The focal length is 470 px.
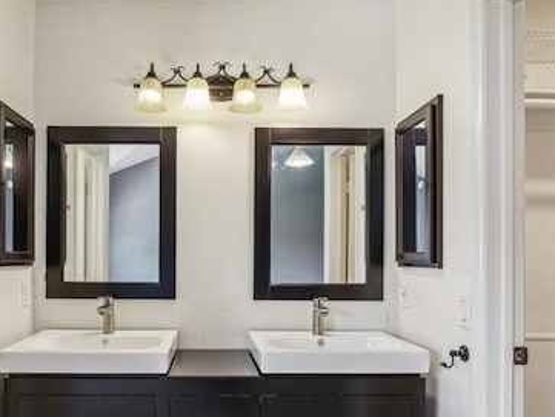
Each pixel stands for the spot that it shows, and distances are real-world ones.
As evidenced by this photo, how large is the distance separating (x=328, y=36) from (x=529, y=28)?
948mm

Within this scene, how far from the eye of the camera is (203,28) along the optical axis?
2.34m

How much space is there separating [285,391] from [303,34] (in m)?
1.68

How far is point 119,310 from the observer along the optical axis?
7.13 feet

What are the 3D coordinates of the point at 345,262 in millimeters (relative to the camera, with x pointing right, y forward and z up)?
(322, 2333, -269)

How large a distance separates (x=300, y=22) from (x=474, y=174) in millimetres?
1234

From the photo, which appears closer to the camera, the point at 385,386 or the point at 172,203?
the point at 385,386

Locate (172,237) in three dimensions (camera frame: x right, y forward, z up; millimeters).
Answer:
(-510, 2222, -143)

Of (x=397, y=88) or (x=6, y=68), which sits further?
(x=397, y=88)

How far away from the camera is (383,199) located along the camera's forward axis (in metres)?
2.39

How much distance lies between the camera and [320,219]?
7.64 feet

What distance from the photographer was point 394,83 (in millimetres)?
2443

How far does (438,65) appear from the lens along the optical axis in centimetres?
196

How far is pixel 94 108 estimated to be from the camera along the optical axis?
225 centimetres

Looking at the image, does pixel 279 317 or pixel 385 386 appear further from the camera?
pixel 279 317

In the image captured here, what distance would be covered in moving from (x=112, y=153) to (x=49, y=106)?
1.24ft

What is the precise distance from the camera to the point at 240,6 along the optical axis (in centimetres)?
238

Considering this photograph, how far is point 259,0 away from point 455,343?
1.78 meters

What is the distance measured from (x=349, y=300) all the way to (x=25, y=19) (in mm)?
2012

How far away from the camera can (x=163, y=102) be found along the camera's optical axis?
2223 millimetres

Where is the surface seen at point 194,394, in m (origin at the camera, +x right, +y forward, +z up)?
(-0.31, 1.66, -0.69)
